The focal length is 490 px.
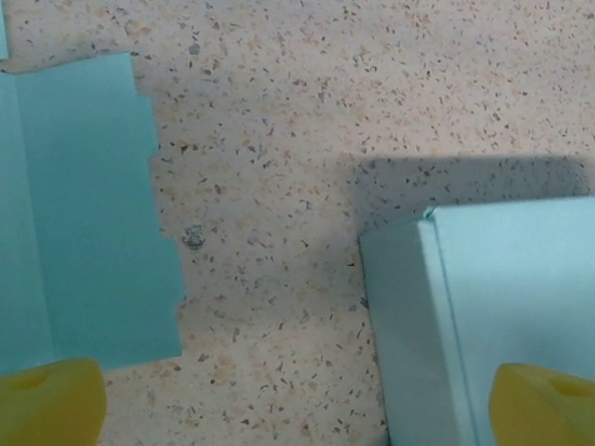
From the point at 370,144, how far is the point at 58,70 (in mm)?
123

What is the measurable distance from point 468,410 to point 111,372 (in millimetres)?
112

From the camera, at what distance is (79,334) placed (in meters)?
0.145

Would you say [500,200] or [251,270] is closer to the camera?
[251,270]

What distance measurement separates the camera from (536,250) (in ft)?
0.599

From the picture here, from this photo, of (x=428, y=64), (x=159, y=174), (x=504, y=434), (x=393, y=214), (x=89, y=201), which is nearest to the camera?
(x=504, y=434)

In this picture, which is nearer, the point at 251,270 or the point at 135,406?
the point at 135,406

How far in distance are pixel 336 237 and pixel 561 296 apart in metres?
0.086

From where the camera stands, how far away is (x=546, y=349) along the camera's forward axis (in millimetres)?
170

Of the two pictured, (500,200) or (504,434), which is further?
(500,200)

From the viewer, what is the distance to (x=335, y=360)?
7.31 inches

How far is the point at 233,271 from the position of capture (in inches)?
6.84

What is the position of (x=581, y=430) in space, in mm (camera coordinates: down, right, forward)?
(28, 39, 67)

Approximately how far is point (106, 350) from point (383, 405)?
4.18 inches

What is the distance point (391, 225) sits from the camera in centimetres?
18.0

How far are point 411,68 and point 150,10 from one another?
0.391ft

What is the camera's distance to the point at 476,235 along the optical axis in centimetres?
17.2

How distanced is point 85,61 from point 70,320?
0.080 metres

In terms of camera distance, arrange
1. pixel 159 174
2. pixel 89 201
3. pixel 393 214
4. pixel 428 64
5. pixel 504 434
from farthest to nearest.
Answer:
pixel 428 64 > pixel 393 214 > pixel 159 174 > pixel 89 201 > pixel 504 434

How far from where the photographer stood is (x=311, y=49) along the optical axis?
0.669 feet

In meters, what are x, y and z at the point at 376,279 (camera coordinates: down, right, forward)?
(0.021, 0.030, 0.188)

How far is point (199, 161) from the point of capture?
17.5cm

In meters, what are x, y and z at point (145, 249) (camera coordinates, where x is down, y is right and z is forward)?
(0.008, -0.046, 0.146)
